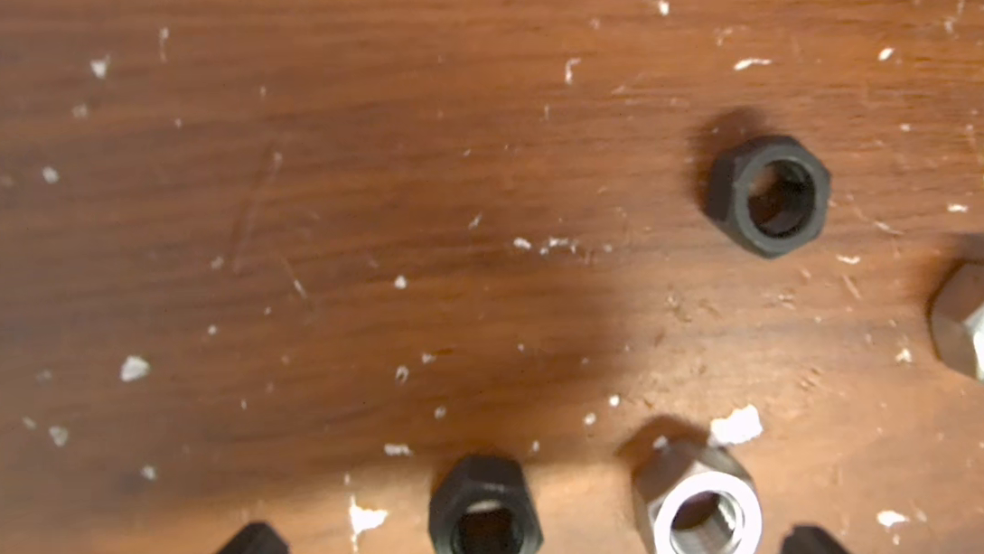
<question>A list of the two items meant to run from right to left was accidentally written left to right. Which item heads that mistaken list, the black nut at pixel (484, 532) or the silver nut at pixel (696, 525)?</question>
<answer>the black nut</answer>
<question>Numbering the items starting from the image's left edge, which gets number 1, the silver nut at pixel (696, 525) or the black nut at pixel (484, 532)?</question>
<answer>the black nut</answer>
